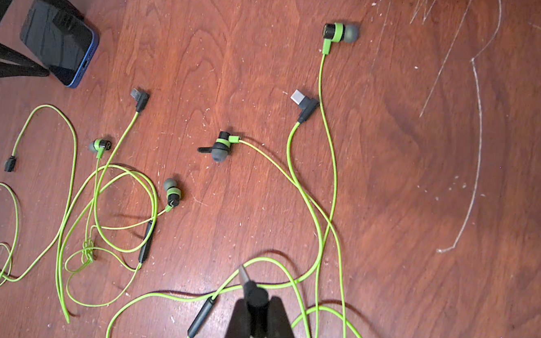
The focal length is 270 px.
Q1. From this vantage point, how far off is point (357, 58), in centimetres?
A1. 19.6 cm

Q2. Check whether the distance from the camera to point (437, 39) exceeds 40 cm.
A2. no

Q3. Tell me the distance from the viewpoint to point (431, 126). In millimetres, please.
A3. 177 mm

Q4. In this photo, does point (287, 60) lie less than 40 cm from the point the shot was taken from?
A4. yes

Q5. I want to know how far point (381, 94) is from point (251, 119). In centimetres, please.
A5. 9.8 cm

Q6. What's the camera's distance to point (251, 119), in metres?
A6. 0.224 m

